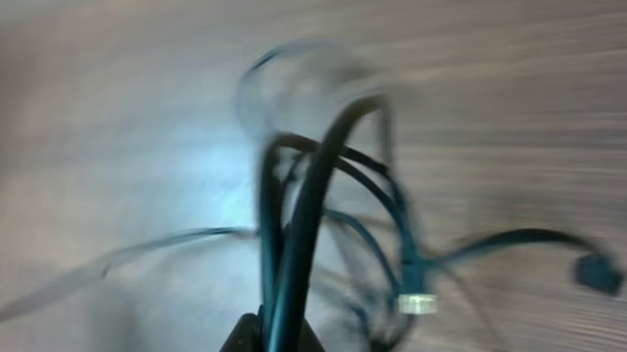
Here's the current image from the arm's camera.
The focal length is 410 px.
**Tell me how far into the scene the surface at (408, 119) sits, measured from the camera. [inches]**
That's 13.4in.

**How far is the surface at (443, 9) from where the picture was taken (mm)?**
The depth is 349mm.

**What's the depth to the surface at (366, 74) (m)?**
It's about 0.365m away.

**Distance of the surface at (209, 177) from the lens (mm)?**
411mm from the camera.

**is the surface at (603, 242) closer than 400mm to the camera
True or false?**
True

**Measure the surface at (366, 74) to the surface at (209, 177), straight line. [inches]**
Approximately 7.2in.

